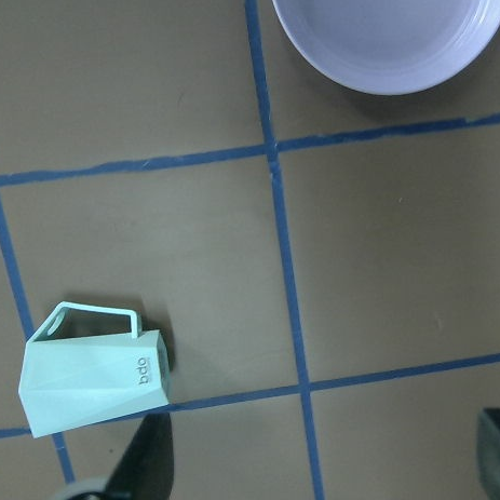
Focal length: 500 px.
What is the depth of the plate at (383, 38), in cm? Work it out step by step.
Real size: about 15.5 cm
Edge pixels: (289, 38), (490, 38)
Apparent size = 490 - 289 = 201 px
Depth = focal length * real size / apparent size = 500 * 15.5 / 201 = 38.6 cm
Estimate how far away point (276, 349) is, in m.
0.451
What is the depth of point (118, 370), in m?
0.394
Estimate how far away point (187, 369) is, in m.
0.445
